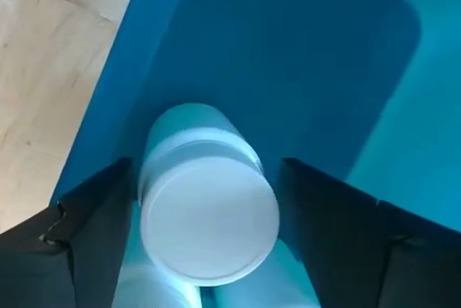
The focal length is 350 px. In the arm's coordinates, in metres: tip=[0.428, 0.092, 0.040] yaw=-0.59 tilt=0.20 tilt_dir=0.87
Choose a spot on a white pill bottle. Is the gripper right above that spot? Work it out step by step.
White pill bottle: at (206, 193)
Going straight down, the gripper lands at: (214, 176)
Gap right in the image ≈ -0.004 m
Gap up in the image ≈ 0.003 m
Image right, in the arm's axes = (cos(yaw), sin(yaw)) = (cos(-0.59), sin(-0.59)) = (0.831, -0.556)
Image up, in the arm's axes = (-sin(yaw), cos(yaw)) = (0.556, 0.831)
Move = gap right × image right + gap up × image up = -0.004 × (0.831, -0.556) + 0.003 × (0.556, 0.831) = (-0.002, 0.005) m
New position = tip + move = (0.428, 0.092) + (-0.002, 0.005) = (0.426, 0.097) m
Length of the move = √((-0.002)² + 0.005²) = 0.005 m
Lined up (within 0.02 m)? 0.005 < 0.02, so yes
